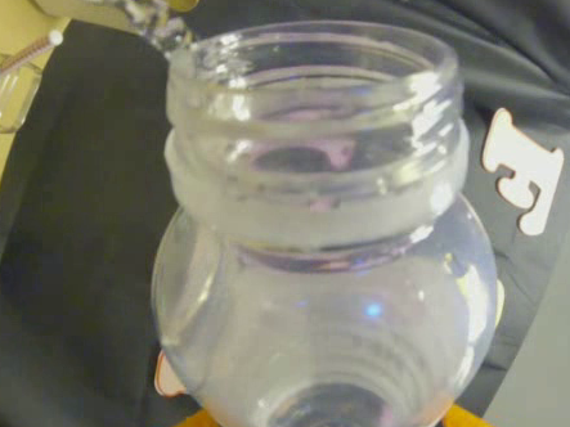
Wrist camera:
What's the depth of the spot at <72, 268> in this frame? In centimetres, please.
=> Approximately 69.0 cm.
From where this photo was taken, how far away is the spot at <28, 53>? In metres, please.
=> It's about 0.263 m away.
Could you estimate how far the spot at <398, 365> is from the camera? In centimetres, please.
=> The depth is 6.9 cm.
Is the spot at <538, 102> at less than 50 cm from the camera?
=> no
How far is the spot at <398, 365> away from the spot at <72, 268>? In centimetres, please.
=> They're about 74.6 cm apart.
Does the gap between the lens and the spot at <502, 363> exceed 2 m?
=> no
